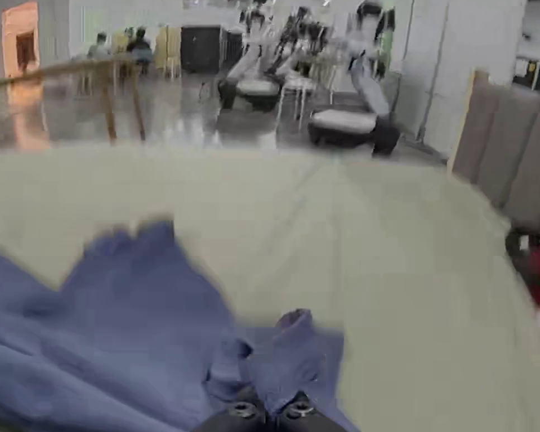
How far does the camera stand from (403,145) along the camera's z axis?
3.018m

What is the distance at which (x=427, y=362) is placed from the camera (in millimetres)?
315

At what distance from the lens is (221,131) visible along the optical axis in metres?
2.885

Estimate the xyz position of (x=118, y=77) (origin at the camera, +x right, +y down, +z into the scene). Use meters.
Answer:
(-3.096, -2.957, 5.756)

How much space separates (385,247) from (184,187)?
1.419ft

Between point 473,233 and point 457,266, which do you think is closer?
point 457,266

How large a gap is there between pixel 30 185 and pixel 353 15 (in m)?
2.326

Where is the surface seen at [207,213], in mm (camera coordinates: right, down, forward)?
(-116, -6, 580)

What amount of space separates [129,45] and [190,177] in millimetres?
6635

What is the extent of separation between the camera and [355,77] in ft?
7.407

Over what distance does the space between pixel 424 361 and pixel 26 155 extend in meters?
1.225

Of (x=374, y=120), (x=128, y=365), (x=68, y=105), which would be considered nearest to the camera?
(x=128, y=365)

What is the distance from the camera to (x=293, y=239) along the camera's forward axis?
20.61 inches

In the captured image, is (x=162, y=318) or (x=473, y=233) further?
(x=473, y=233)

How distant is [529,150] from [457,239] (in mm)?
334

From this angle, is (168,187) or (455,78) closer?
(168,187)

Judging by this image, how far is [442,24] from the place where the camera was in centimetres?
252.0

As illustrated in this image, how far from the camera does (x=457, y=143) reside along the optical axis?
952 millimetres

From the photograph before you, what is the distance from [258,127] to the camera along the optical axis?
121.51 inches

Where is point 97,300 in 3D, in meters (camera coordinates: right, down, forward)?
(-0.213, 0.098, 0.342)

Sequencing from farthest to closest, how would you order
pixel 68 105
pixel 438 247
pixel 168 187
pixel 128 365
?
1. pixel 68 105
2. pixel 168 187
3. pixel 438 247
4. pixel 128 365

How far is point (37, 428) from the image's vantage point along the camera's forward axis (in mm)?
188

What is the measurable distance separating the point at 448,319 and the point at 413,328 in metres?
0.066
